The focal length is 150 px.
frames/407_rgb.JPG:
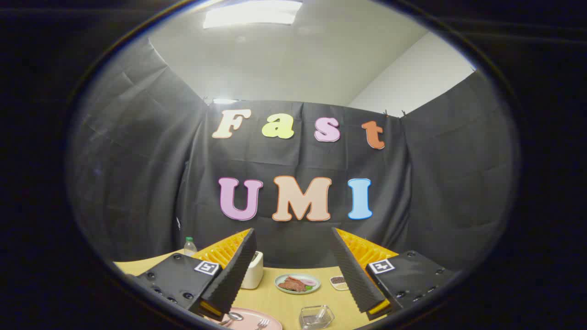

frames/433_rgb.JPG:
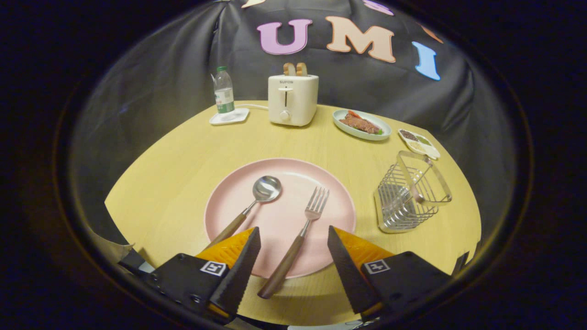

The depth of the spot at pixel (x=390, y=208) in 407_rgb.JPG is 799 mm.
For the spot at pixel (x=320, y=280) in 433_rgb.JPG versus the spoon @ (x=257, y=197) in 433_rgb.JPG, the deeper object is the spoon @ (x=257, y=197) in 433_rgb.JPG.
